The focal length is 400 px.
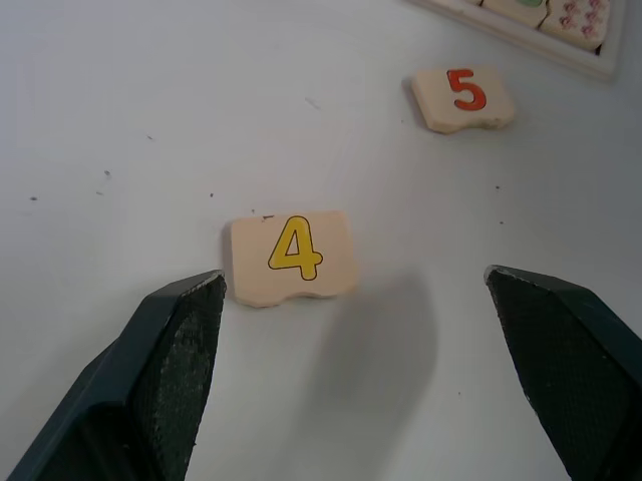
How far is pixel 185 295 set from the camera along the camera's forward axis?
0.08 metres

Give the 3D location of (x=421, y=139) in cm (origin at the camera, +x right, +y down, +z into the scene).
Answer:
(3.7, -3.7, 14.5)

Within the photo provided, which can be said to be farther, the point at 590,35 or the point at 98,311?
the point at 590,35

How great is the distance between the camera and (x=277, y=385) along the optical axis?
10.5 cm

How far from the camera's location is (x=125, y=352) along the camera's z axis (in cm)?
6.2

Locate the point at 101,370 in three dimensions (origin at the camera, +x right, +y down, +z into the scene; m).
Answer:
(-0.033, 0.020, 0.059)

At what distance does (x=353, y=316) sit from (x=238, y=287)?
0.03 metres

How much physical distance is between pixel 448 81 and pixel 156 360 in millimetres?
143

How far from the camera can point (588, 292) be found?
7.5cm

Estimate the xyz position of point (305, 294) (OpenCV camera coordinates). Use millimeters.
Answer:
(-4, 16, 114)

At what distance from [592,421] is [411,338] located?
0.05 meters

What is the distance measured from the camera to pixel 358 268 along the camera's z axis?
0.399 ft

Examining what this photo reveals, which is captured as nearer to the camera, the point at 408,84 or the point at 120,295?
the point at 120,295

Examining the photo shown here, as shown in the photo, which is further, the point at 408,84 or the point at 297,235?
the point at 408,84

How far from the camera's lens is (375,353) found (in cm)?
11.2

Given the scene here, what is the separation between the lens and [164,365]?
2.53 inches

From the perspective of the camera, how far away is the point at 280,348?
109 mm

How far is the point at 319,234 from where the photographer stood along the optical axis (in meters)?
0.12

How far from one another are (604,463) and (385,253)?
7.4 centimetres

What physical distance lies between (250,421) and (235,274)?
39 millimetres
